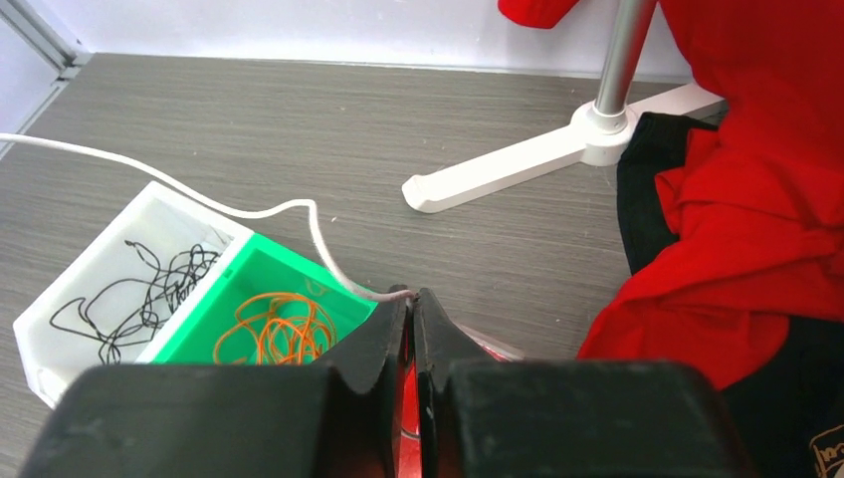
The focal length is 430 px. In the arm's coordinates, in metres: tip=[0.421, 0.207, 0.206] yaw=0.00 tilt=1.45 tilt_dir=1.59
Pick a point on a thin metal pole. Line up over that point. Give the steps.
Thin metal pole: at (628, 50)
Where the gripper would land: (454, 412)
Offset right in the image: about 0.148 m
Offset up in the image: about 0.216 m
Image right, in the arm's axes = (cos(yaw), sin(yaw)) = (cos(0.00), sin(0.00)) = (1.000, 0.000)
Image up, in the arm's axes = (-sin(yaw), cos(yaw)) = (0.000, 1.000)
Move = offset right * image right + offset up * image up = 0.148 * (1.000, 0.000) + 0.216 * (0.000, 1.000) = (0.148, 0.216) m
Goal = tip + move = (0.421, 0.207) + (0.148, 0.216) = (0.569, 0.423) m
Length of the move = sqrt(0.148^2 + 0.216^2) = 0.262 m
Lined up before moving (within 0.02 m)? 0.262 >= 0.02, so no
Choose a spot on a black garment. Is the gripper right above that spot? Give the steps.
Black garment: at (786, 398)
Where the gripper would land: (454, 412)
Offset right in the image: about 0.198 m
Offset up in the image: about -0.008 m (as if seen from straight overhead; perspective puts the point's pixel above the landing spot)
Image right, in the arm's axes = (cos(yaw), sin(yaw)) = (cos(0.00), sin(0.00)) = (1.000, 0.000)
Image up, in the arm's axes = (-sin(yaw), cos(yaw)) = (0.000, 1.000)
Move = offset right * image right + offset up * image up = 0.198 * (1.000, 0.000) + (-0.008) * (0.000, 1.000) = (0.198, -0.008) m
Goal = tip + move = (0.421, 0.207) + (0.198, -0.008) = (0.619, 0.199) m
Length of the move = sqrt(0.198^2 + (-0.008)^2) = 0.198 m
Lined up (within 0.02 m)? 0.198 >= 0.02, so no
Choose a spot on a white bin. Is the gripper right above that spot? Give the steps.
White bin: at (165, 223)
Where the gripper would land: (454, 412)
Offset right in the image: about -0.226 m
Offset up in the image: about 0.144 m
Image right, in the arm's axes = (cos(yaw), sin(yaw)) = (cos(0.00), sin(0.00)) = (1.000, 0.000)
Image up, in the arm's axes = (-sin(yaw), cos(yaw)) = (0.000, 1.000)
Move = offset right * image right + offset up * image up = -0.226 * (1.000, 0.000) + 0.144 * (0.000, 1.000) = (-0.226, 0.144) m
Goal = tip + move = (0.421, 0.207) + (-0.226, 0.144) = (0.195, 0.351) m
Length of the move = sqrt((-0.226)^2 + 0.144^2) = 0.268 m
Lined up (within 0.02 m)? 0.268 >= 0.02, so no
